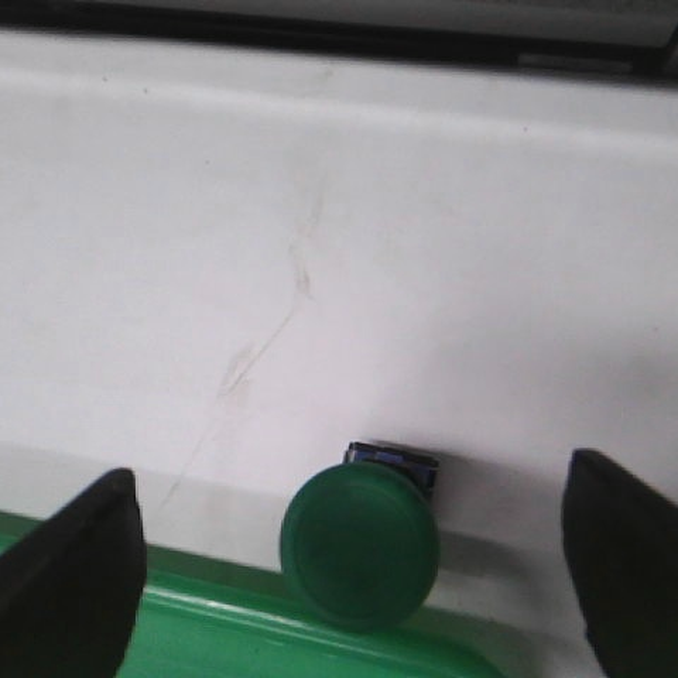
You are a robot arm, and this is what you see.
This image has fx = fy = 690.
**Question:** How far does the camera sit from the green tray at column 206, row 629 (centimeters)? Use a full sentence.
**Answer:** From the lens, the green tray at column 206, row 629 is about 23.8 cm away.

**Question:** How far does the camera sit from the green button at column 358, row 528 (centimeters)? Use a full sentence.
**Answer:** From the lens, the green button at column 358, row 528 is about 16.5 cm away.

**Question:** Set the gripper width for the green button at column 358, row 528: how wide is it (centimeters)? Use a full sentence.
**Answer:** Side to side, the width of the green button at column 358, row 528 is about 3.7 cm.

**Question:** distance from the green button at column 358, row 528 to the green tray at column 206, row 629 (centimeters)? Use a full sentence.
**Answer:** The straight-line distance between the green button at column 358, row 528 and the green tray at column 206, row 629 is 10.5 cm.

